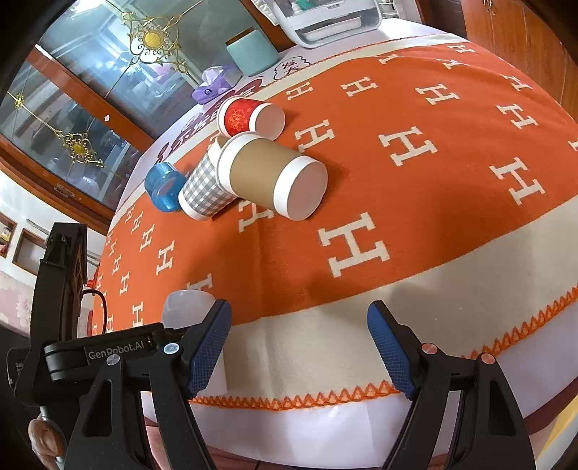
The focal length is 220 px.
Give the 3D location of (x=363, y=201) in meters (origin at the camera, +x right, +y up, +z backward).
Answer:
(0.056, 0.040, -0.183)

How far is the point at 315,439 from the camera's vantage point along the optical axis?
0.408ft

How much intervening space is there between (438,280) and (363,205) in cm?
8.8

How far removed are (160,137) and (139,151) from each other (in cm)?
15.2

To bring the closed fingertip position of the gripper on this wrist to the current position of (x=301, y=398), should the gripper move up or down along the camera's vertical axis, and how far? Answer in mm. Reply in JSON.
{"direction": "down", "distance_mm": 80}

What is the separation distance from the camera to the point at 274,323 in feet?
0.584

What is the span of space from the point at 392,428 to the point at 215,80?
78.1 cm

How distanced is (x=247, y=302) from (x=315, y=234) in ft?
0.291

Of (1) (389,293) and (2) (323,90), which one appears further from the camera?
(2) (323,90)

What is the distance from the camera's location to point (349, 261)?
0.559 ft

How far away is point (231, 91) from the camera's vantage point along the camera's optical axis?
48.7 centimetres

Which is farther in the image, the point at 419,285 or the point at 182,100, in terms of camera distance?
the point at 182,100

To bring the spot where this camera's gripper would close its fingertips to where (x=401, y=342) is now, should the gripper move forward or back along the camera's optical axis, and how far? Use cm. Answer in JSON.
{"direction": "back", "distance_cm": 5.1}

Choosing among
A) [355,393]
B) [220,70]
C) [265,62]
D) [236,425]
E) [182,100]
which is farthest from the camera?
[182,100]

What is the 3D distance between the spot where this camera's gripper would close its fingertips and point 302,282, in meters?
0.052

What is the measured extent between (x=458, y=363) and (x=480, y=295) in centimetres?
8.4

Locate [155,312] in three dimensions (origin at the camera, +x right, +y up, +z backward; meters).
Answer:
(-0.208, -0.092, -0.263)

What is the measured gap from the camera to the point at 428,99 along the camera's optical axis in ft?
0.622

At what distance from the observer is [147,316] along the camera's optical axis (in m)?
0.271

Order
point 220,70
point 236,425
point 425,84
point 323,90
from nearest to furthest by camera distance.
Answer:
point 236,425 < point 425,84 < point 323,90 < point 220,70

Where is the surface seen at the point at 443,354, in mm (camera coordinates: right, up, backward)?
(58, -42, -67)

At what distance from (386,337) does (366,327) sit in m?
0.058

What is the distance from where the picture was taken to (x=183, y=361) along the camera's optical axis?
0.066m

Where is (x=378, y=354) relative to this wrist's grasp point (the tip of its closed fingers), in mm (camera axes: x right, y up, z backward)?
(54, -37, -5)

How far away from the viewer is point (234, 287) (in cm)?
21.1

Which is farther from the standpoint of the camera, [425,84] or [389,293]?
[425,84]

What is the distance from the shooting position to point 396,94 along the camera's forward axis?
214 millimetres
